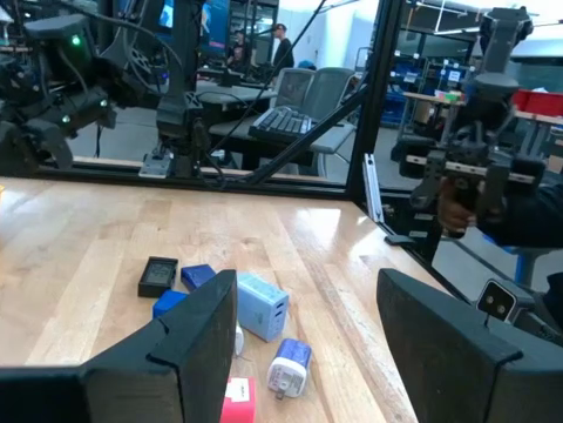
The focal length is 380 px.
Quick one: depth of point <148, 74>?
I'd estimate 56.4 cm.

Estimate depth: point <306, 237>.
60.1 cm or so.

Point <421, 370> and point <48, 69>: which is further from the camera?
Probably point <48, 69>.

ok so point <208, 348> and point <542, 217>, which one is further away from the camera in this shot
Point <542, 217>.

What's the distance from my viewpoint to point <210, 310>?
Close to 7.8 cm.

